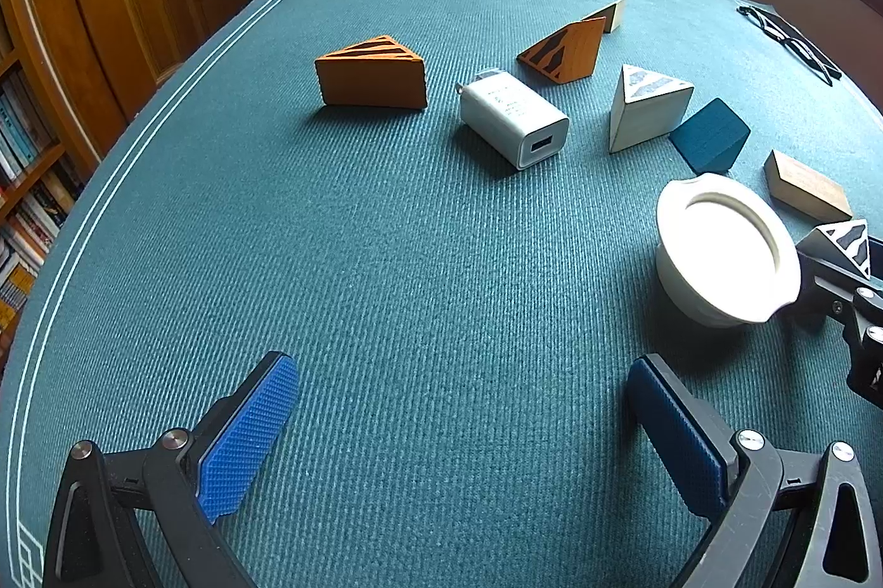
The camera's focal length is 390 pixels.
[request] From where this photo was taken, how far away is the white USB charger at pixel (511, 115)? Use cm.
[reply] It's about 15.4 cm away.
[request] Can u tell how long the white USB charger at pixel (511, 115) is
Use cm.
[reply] around 5.0 cm
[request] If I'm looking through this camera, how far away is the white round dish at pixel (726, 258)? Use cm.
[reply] About 11.4 cm from the camera.
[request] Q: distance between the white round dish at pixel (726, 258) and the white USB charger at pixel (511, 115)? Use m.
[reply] 0.101 m or so.
